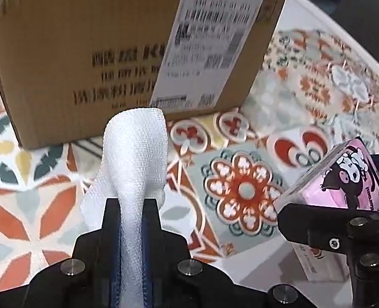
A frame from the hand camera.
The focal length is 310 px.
1. What's the depth to the box @ column 129, row 30?
7.5 in
2. Quick check: how far is the box @ column 129, row 30 from the white cloth @ column 134, row 161?
4.4 in
3. depth from camera for point column 270, row 36
10.1 in
4. I want to know how far point column 330, row 182 is from point column 186, row 90.
6.3 in
